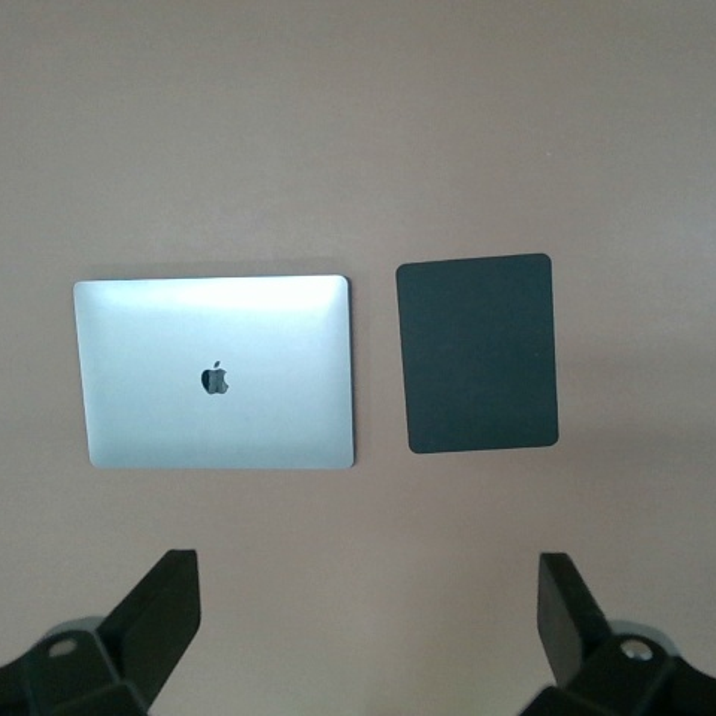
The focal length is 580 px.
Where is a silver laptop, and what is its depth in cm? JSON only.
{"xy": [209, 372], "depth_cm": 63.7}
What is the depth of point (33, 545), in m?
0.685
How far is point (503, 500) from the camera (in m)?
0.648
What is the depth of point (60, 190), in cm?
62.7
